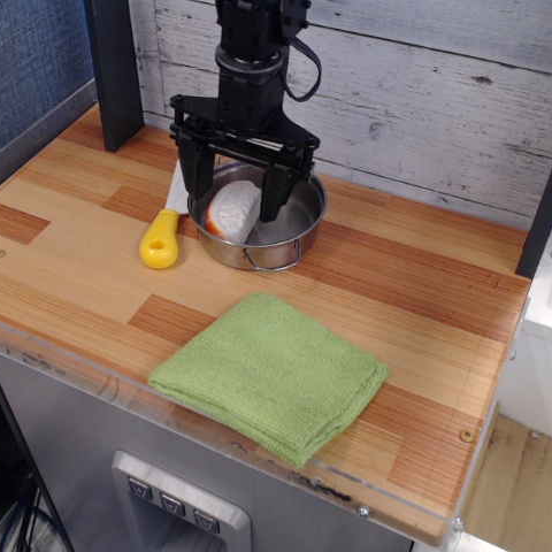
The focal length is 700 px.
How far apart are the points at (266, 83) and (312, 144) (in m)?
0.05
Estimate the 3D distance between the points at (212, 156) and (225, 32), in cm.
10.9
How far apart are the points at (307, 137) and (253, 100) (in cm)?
4.3
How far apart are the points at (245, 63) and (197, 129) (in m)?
0.07
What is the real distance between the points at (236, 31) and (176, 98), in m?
0.08
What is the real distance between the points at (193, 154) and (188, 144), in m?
0.008
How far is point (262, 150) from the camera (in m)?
0.46
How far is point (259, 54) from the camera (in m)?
0.40
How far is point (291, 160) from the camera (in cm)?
44.3
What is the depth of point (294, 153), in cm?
44.3
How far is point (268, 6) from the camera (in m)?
0.39
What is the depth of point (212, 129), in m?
0.47
